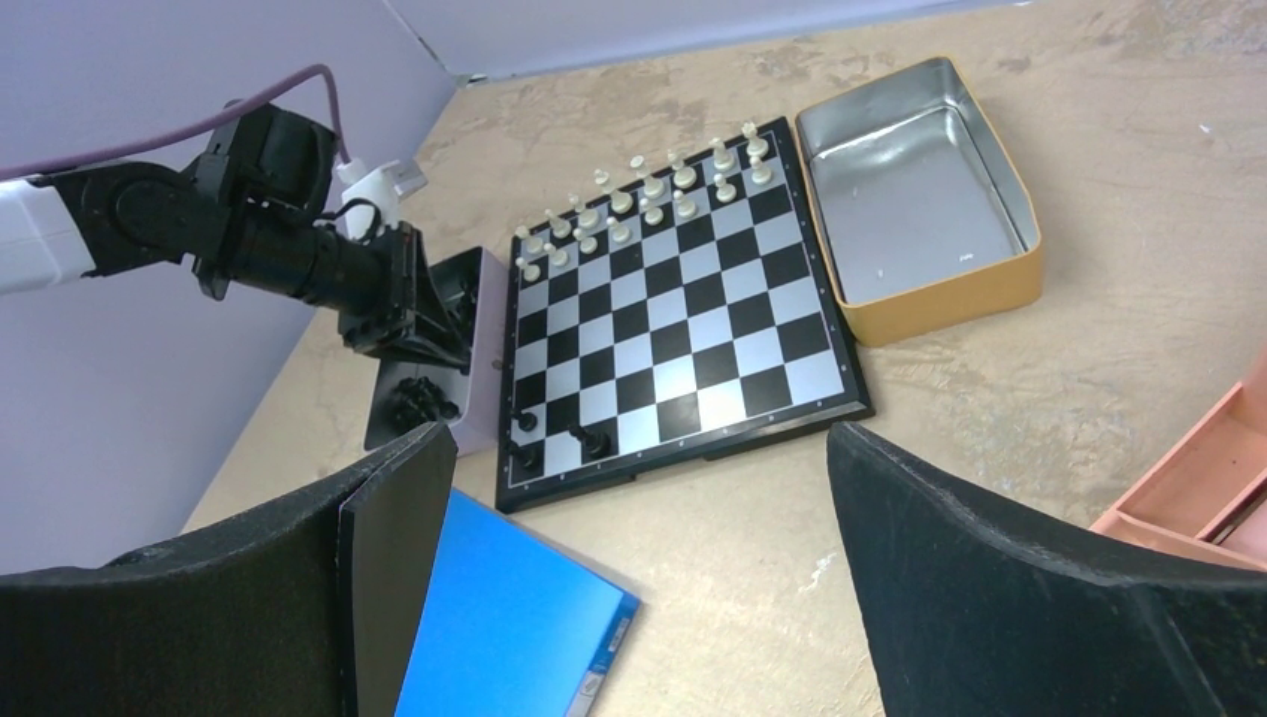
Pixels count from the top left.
Not the length, the width: how wide is the tray at (925, 220), in cm?
~13.1 cm.
How far is the board at (679, 342) from where the picture was taken, in cm?
~47.9 cm.
